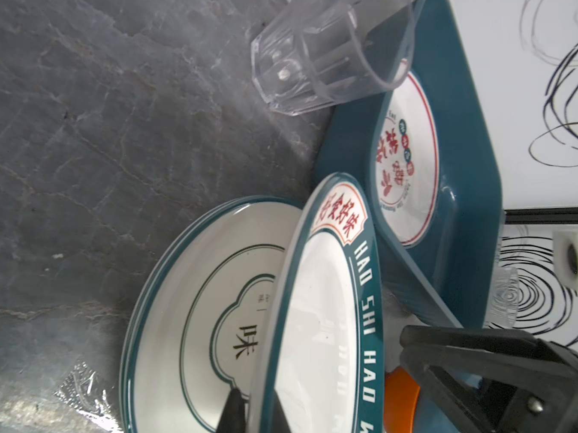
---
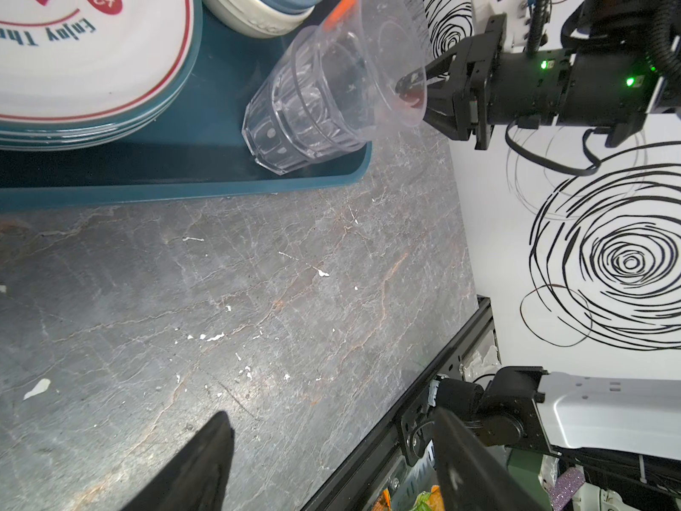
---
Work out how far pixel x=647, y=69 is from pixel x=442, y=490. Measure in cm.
30.1
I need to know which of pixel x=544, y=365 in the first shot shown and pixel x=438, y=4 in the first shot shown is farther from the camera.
pixel x=438, y=4 in the first shot shown
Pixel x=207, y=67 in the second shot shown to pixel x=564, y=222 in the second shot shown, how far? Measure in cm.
61.6
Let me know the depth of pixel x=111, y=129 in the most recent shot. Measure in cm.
15.2
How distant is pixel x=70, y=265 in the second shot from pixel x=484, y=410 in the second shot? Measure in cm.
43.2
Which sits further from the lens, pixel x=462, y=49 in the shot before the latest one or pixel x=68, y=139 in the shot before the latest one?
pixel x=462, y=49 in the shot before the latest one
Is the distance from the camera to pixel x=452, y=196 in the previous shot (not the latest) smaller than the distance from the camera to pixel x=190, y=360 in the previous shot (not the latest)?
nope
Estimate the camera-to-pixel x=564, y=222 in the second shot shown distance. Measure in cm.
54.2
